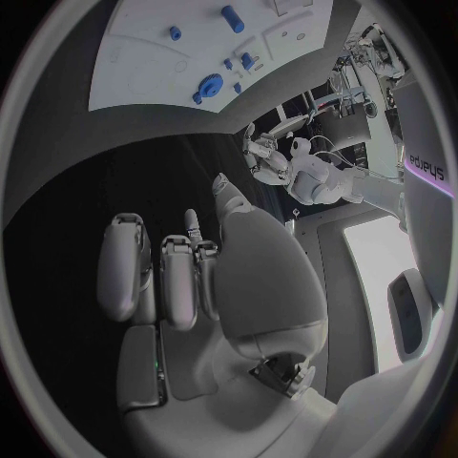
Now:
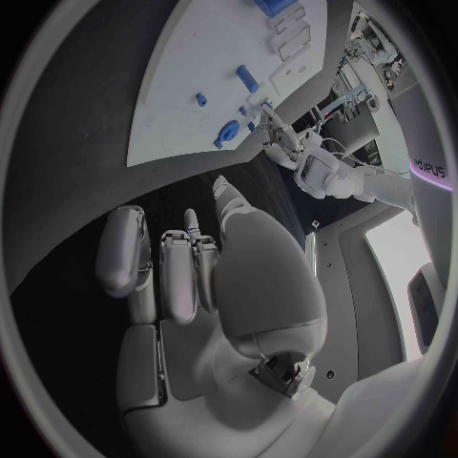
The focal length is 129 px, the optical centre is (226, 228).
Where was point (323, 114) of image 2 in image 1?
[317, 104]
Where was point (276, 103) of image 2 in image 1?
[267, 69]
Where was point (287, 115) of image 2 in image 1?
[279, 90]
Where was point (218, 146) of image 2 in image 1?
[196, 101]
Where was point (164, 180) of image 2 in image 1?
[134, 135]
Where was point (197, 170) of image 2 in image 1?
[173, 129]
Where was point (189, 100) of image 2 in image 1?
[161, 33]
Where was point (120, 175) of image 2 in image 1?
[81, 120]
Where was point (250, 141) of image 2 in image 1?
[236, 108]
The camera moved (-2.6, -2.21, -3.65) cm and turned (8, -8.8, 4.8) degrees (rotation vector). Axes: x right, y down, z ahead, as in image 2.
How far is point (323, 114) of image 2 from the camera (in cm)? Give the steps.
Same point in image 1: (317, 104)
Lens distortion: too large to triangulate
Depth: about 89.2 cm
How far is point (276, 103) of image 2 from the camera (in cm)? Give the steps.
Same point in image 1: (267, 69)
Lens distortion: too large to triangulate
Depth: about 30.0 cm
